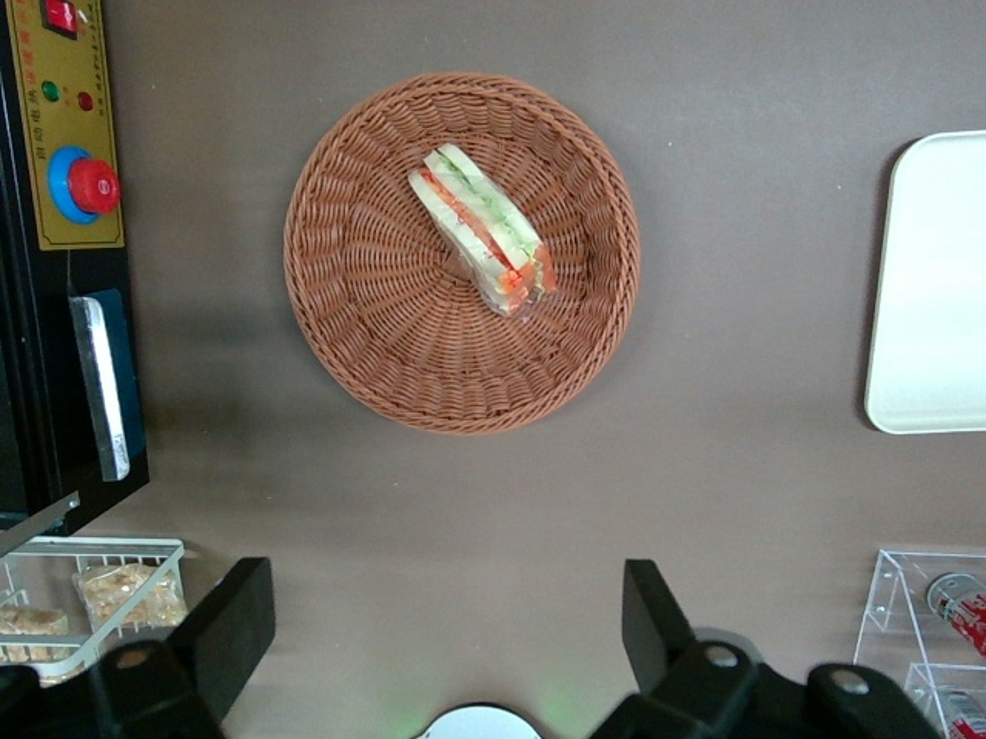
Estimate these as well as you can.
tool tip to the sandwich along axis (cm): 28.3
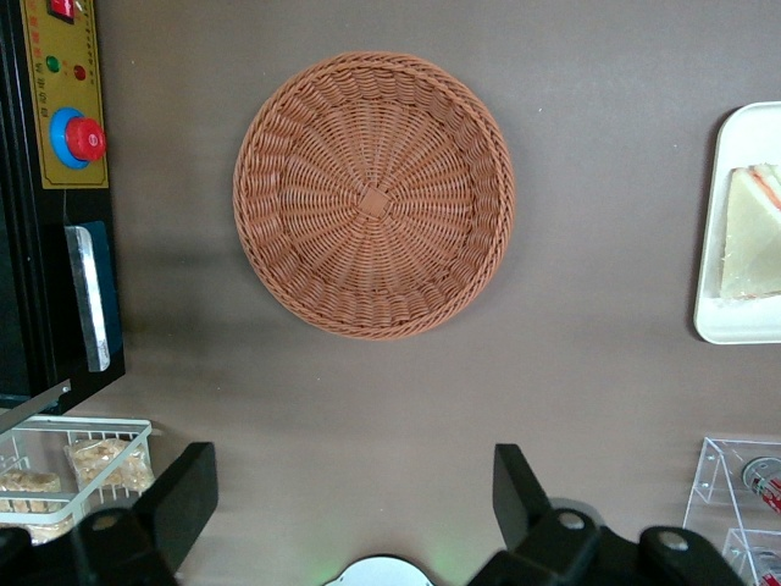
tool tip to the round reddish-brown wicker basket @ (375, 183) along axis (cm): 38.3
